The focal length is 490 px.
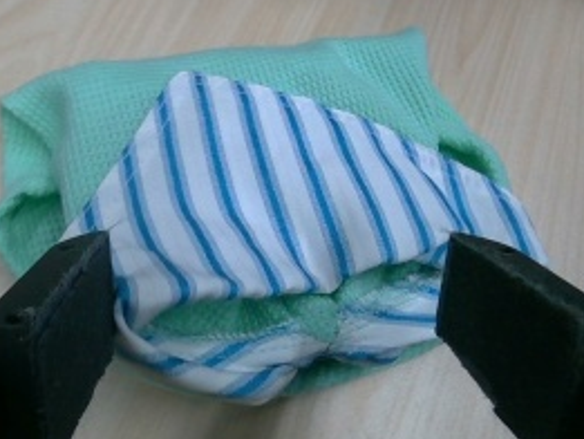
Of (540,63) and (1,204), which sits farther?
(540,63)

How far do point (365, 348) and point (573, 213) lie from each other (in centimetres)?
12.1

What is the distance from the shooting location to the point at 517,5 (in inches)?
10.04

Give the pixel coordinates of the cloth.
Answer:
(287,175)

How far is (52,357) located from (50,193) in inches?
4.30

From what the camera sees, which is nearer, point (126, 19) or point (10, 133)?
point (10, 133)

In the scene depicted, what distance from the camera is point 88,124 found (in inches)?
6.35

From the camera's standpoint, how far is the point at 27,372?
2.46 inches

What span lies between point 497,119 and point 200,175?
147mm

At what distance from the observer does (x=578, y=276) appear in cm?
19.6

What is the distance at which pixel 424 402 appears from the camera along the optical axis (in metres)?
0.164

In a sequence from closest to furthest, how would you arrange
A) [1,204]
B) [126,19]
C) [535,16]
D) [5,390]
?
1. [5,390]
2. [1,204]
3. [126,19]
4. [535,16]

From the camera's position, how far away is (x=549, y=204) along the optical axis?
20.7 centimetres

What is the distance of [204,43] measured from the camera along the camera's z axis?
0.208 meters

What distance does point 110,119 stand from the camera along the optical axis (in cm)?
16.3

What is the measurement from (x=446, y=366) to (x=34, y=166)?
16.0 cm

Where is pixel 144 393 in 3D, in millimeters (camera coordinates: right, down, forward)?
(-46, 54, 146)

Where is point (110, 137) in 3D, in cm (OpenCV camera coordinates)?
(-6.2, -2.8, 16.1)
